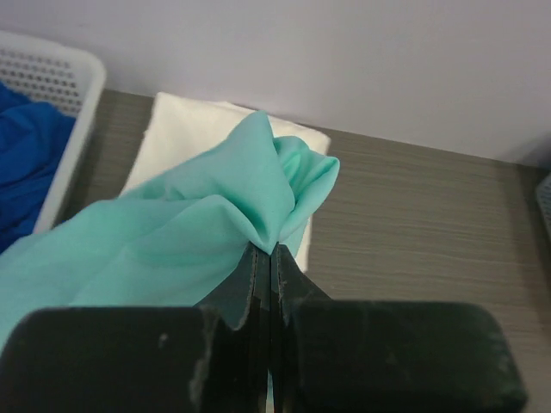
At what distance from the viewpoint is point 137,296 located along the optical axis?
15.7 cm

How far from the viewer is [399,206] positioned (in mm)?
536

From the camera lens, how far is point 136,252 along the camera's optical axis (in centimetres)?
16.3

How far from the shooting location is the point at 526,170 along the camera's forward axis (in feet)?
2.048

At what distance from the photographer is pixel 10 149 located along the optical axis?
0.363m

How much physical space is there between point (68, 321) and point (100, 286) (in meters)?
0.144

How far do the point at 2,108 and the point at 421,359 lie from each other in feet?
1.619

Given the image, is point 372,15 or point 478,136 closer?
point 372,15

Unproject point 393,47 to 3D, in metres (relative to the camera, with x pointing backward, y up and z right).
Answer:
(-0.415, 0.199, 0.145)

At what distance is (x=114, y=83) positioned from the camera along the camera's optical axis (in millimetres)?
499

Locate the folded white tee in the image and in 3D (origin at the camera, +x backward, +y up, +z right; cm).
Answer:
(176, 138), at (-44.5, 9.2, -13.1)

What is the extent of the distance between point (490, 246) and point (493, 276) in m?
0.050

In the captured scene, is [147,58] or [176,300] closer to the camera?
[176,300]

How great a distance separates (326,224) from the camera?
1.637 ft

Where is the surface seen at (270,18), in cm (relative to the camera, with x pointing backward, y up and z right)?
(-38.9, 22.0, -0.6)

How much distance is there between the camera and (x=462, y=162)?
600 millimetres

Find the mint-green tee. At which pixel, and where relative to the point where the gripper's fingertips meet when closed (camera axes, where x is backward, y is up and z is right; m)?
[190, 232], offset (-0.007, 0.007, -0.036)

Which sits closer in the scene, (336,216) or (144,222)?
(144,222)

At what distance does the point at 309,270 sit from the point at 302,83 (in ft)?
0.862
